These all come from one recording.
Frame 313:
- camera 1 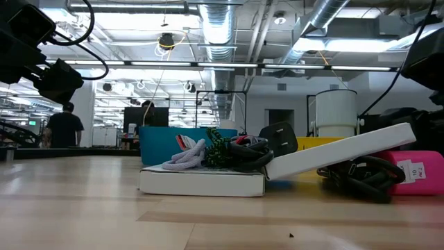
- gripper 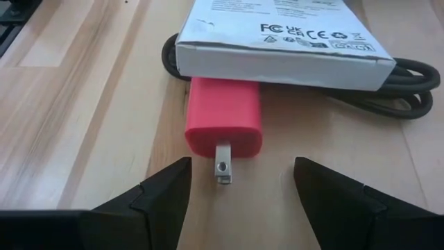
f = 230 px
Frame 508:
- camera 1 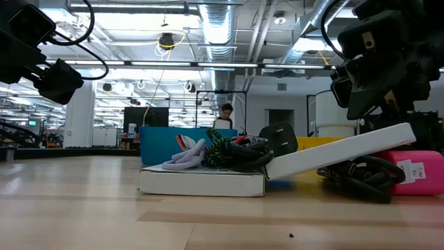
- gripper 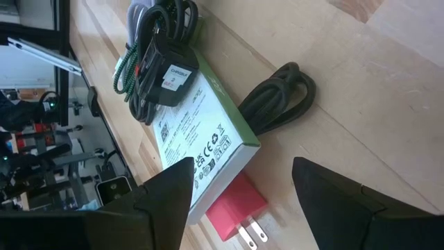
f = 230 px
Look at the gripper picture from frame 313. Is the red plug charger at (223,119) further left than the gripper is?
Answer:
yep
